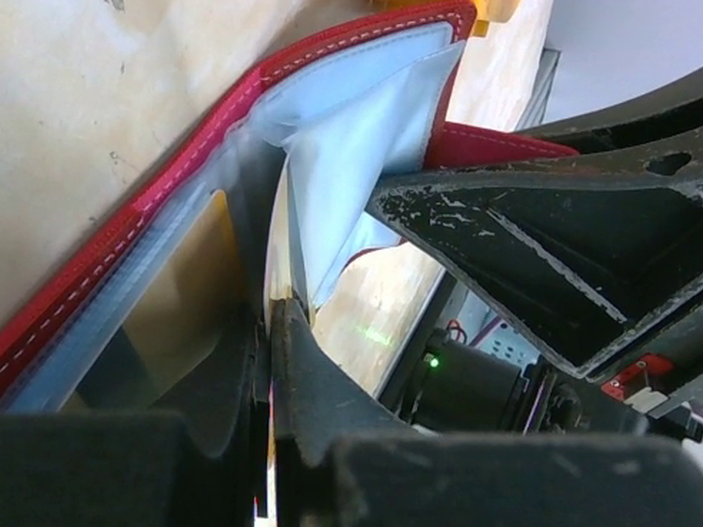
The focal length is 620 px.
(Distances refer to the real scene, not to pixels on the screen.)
- Give me the direct distance from the spot at pixel (x=540, y=284) to the spot at pixel (x=472, y=520). Round it.
- 16cm
- Is the spot at pixel (x=472, y=520) nearer to the point the photo was taken from than the spot at pixel (x=200, y=12)?
- yes
- Let me know the depth of the spot at pixel (x=32, y=292). Round it.
- 9cm
- Please report the distance between the lens and the spot at pixel (x=203, y=296). Round it.
- 14cm
- what is distance of the spot at pixel (x=390, y=64) to the camera
Round it.
- 16cm
- How far is the spot at pixel (x=540, y=284) from me, looking through this camera? Round it.
- 19cm
